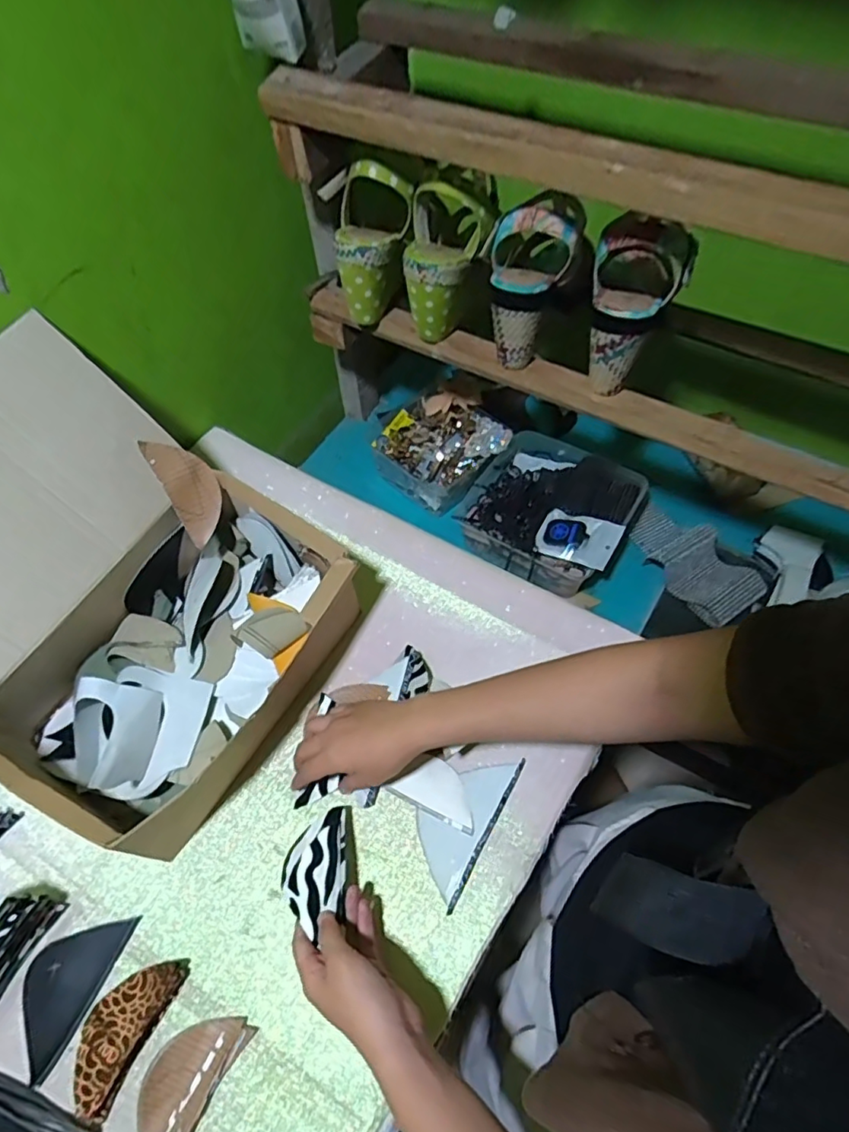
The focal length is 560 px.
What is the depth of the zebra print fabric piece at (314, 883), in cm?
48.6
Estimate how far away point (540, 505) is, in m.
0.732
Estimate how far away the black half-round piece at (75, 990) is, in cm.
48.7
